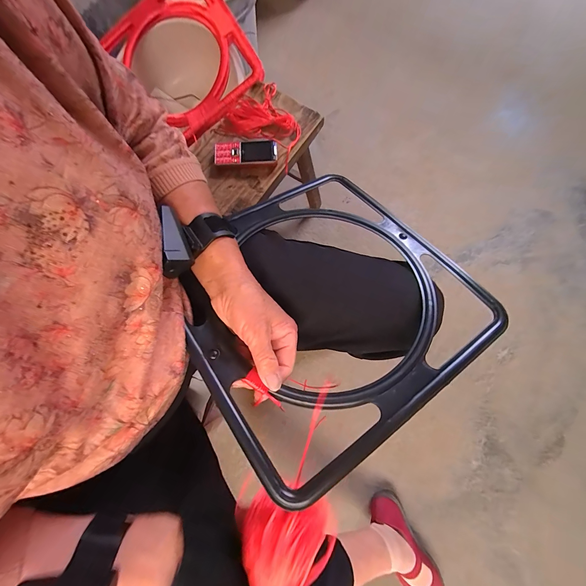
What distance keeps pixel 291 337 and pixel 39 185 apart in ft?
0.77

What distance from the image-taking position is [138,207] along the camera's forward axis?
0.765ft

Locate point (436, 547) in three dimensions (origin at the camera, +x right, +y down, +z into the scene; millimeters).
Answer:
(351, 621, 702)

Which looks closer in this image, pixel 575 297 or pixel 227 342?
pixel 227 342

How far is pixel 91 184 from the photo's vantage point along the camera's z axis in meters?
0.20

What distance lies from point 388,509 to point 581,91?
175.6cm

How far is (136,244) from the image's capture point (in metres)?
0.23

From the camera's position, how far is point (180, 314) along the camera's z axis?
1.007 ft

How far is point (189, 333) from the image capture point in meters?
0.31

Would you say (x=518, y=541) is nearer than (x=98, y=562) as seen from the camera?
No

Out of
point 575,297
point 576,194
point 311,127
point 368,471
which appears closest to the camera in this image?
point 311,127

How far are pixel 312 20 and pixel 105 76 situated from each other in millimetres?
1624

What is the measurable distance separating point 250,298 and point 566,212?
3.852 ft

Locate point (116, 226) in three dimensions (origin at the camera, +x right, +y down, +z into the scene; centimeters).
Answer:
(-13.1, -4.9, 21.4)

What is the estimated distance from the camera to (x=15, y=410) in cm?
17.2

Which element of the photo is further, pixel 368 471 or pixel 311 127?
pixel 368 471

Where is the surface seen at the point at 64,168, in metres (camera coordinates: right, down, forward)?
(-0.148, -0.081, 0.187)

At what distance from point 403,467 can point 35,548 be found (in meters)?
0.76

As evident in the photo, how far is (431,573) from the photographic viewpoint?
64.0 cm

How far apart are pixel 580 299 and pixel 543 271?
0.407 ft

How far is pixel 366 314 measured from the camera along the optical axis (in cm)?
34.8

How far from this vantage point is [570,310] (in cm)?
84.0

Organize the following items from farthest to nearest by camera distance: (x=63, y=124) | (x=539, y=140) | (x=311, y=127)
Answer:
(x=539, y=140) > (x=311, y=127) > (x=63, y=124)
